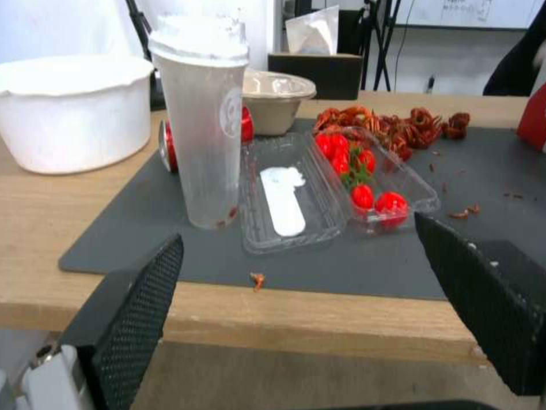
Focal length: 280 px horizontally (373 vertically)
Input: How far is the spot at column 189, row 135 from me, looking through this camera? I need it in centimetres. Leave out the unit.
Output: 26.1
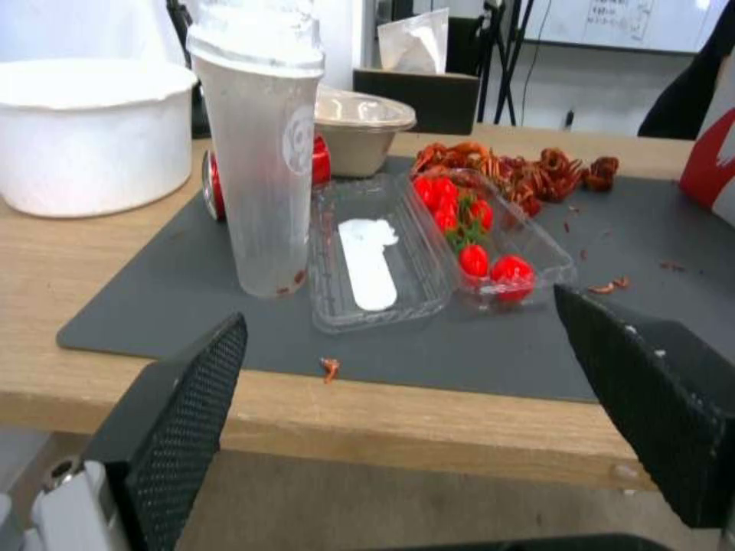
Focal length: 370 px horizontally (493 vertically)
Input: How far is the spot at column 596, row 66 from me, looking through this camera? I need it in centimetres. Leave out the unit.
Output: 262.1
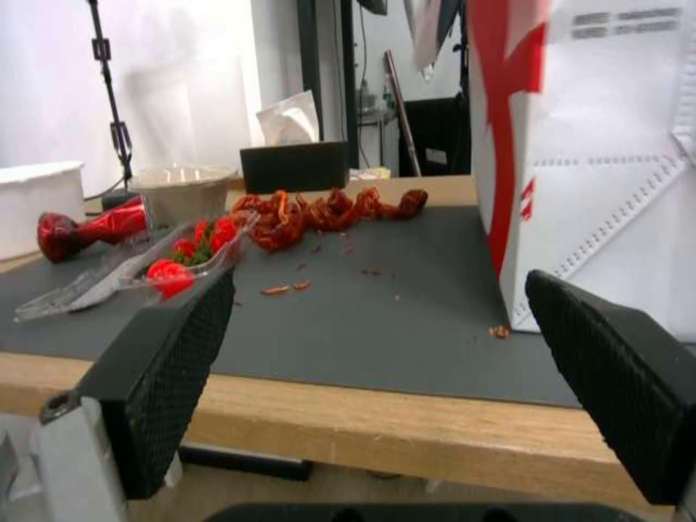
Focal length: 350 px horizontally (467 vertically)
Input: How far is the spot at column 101, row 440 from me, looking through this camera? I need it in centimetres. Leave out the unit.
Output: 6.5
